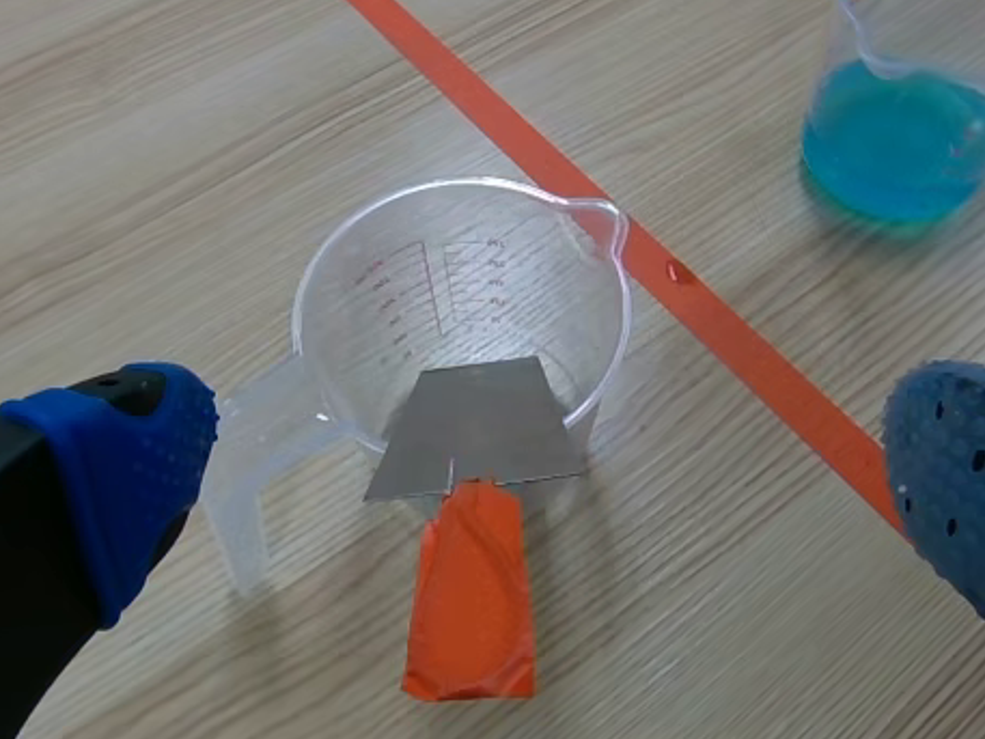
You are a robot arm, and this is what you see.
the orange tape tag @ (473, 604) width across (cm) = 2
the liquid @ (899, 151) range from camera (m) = 0.32
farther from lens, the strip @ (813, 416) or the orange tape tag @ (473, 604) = strip
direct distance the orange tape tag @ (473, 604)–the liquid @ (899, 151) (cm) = 27
